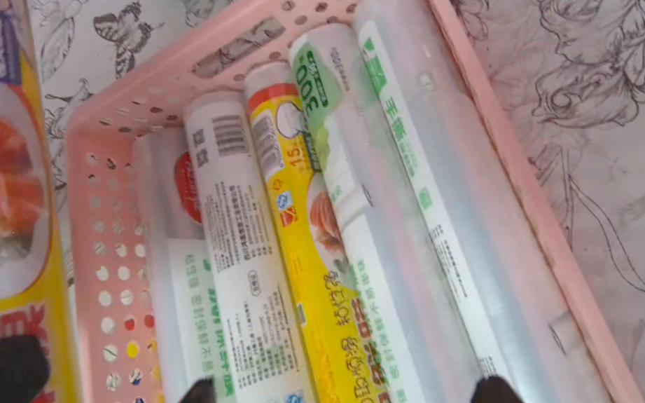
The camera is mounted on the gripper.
Q: Judging from the image, how far is the point at (x=179, y=146) from the point at (x=519, y=266), in centimeters? Answer in JSON.
A: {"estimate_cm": 23}
Q: Which has the larger depth value, the point at (x=179, y=146) or the point at (x=504, y=301)? Answer in JSON.
A: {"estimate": "point at (x=179, y=146)"}
Q: How far into the scene is the point at (x=244, y=140), counting from the camera, in centimeters? Answer in JSON.
A: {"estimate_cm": 31}
Q: What's the 3D distance the point at (x=255, y=240) to the point at (x=504, y=301), in centimeters? Answer in JSON.
A: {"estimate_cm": 14}
Q: Can you estimate how far the point at (x=244, y=140) is from the point at (x=199, y=209), in centimeters? Answer in JSON.
A: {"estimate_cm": 5}
